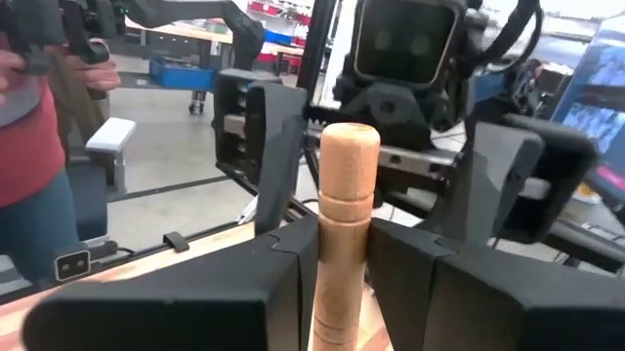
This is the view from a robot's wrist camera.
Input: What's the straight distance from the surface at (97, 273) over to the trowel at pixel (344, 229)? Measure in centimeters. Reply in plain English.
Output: The distance of the surface at (97, 273) from the trowel at pixel (344, 229) is about 57.6 cm.
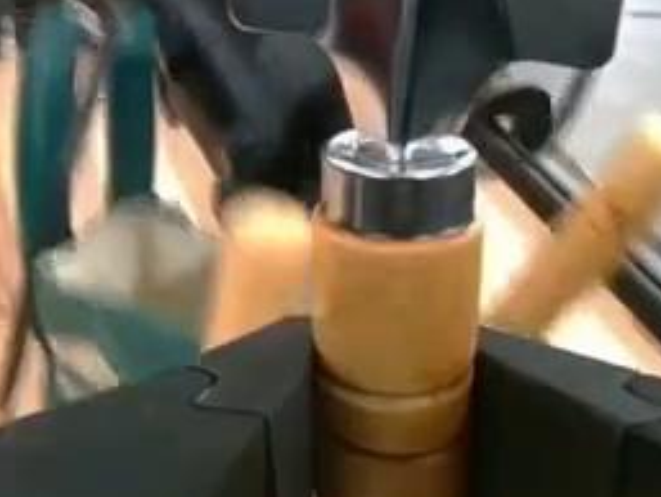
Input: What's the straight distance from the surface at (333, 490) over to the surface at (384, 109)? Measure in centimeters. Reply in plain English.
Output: The distance of the surface at (333, 490) from the surface at (384, 109) is about 4.2 cm.
